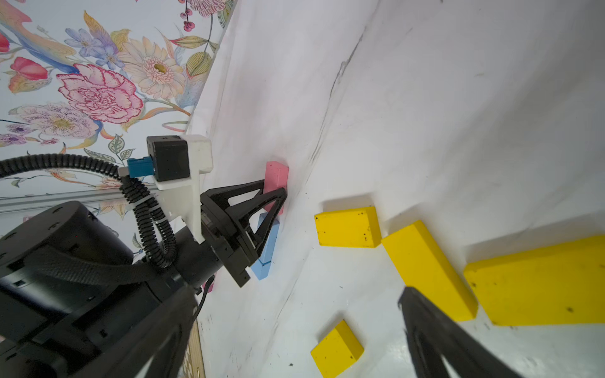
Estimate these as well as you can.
Splitting the photo into two halves along a vertical line through the gripper, is the small yellow block seen at (337, 352) missing from the right or left part? left
Suppose the image is mirrored top-to-bottom; is the small yellow block seen at (337, 352) then positioned higher in it than the pink block seen at (276, 172)? yes
